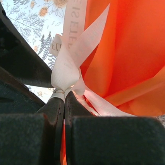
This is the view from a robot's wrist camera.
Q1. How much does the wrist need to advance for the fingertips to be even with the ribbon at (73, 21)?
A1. 7.9 cm

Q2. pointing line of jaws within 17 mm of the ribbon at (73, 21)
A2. nope

